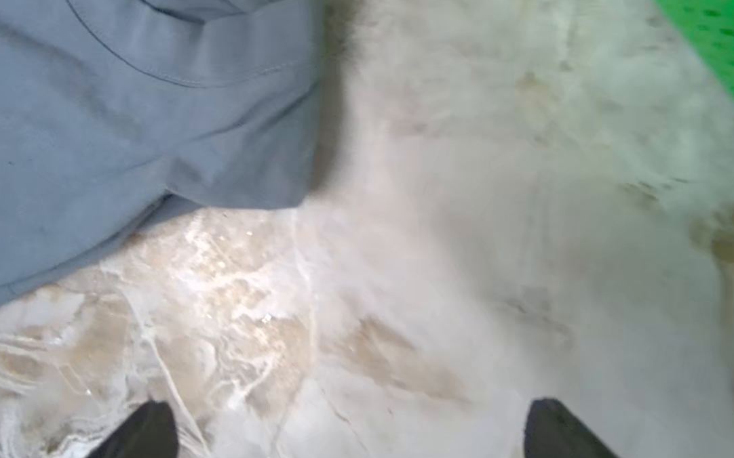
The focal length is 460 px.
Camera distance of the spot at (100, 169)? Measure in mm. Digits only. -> 211
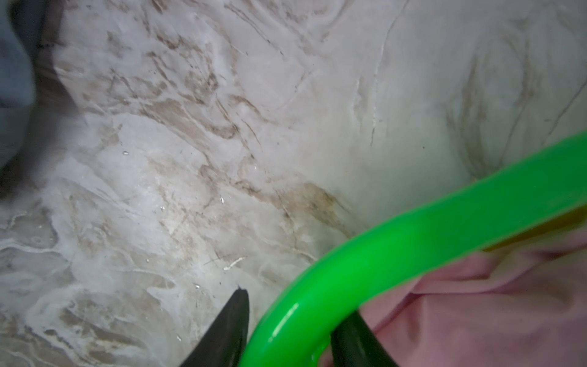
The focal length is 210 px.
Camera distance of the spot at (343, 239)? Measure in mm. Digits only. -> 151
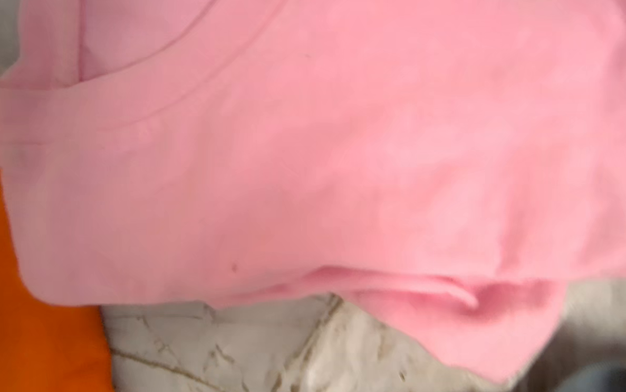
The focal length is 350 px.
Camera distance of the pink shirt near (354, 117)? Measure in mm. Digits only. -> 125
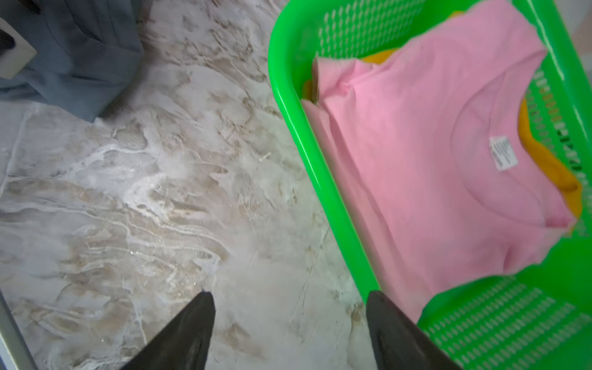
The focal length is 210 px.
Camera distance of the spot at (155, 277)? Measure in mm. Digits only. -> 234
